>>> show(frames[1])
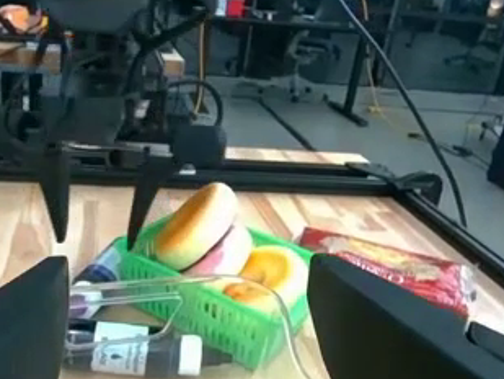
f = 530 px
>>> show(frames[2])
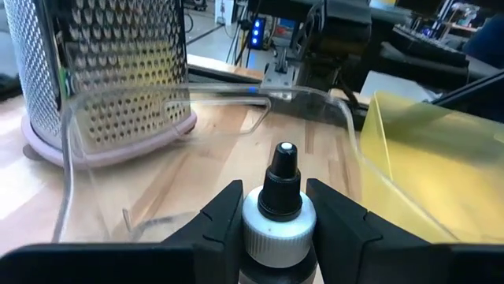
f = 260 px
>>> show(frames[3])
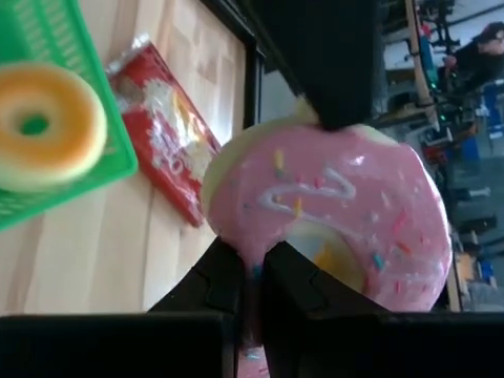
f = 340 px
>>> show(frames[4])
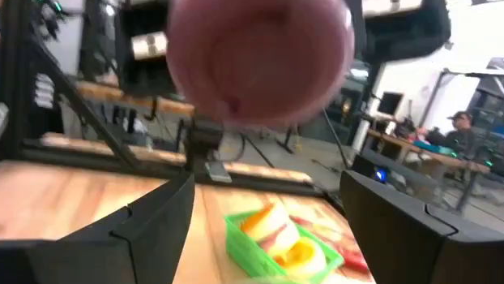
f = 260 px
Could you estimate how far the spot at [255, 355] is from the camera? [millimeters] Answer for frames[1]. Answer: 385 millimeters.
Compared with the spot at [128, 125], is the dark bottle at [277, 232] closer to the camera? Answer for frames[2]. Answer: Yes.
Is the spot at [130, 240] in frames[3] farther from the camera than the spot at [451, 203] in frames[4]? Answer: No.
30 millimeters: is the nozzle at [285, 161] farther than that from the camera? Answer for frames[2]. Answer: Yes.
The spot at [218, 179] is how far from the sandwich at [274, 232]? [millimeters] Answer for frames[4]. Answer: 276 millimeters.
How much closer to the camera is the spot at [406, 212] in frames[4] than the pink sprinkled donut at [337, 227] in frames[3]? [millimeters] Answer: 23 millimeters.
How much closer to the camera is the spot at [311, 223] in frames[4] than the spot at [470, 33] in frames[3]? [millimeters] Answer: 2945 millimeters.
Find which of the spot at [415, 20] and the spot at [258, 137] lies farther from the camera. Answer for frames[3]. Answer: The spot at [415, 20].
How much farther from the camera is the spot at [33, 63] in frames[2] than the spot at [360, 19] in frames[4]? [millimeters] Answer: 47 millimeters.
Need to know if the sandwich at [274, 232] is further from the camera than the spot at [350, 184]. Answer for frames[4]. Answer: Yes.
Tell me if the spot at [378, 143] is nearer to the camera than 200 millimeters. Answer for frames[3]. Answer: Yes.
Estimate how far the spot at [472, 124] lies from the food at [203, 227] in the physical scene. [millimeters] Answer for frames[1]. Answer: 4727 millimeters.
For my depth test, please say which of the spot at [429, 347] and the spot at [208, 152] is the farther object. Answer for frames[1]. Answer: The spot at [208, 152].
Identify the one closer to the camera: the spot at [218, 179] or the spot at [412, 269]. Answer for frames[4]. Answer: The spot at [412, 269].
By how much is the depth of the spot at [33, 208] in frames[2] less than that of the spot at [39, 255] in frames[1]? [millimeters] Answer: 298 millimeters.
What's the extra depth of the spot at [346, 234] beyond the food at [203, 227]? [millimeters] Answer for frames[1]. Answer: 227 millimeters.
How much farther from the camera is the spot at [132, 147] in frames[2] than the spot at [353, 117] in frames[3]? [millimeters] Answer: 150 millimeters.
